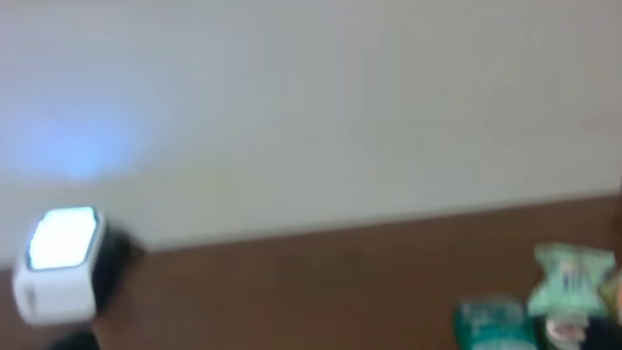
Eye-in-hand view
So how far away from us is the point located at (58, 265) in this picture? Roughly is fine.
53 cm or so.
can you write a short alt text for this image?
a blurry view of a brown surface against a pale wall, with a white device with a glowing face on the left and small colourful items on the right.
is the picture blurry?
yes, quite blurry
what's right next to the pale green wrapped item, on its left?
a teal item
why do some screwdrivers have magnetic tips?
so a steel screw stays on the tip while you line it up, which helps in tight spots.
